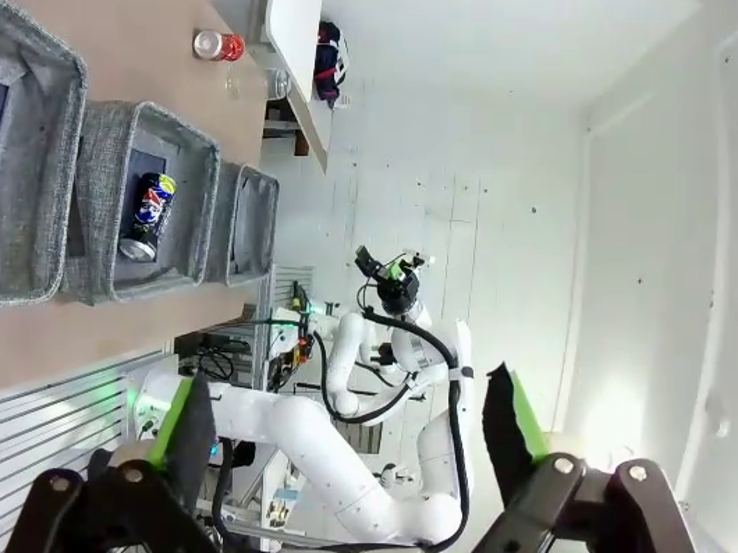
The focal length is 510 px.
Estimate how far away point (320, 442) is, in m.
0.913
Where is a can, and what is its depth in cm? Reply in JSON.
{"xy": [139, 244], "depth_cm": 62.2}
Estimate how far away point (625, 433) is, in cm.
231.4
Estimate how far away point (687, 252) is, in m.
1.929
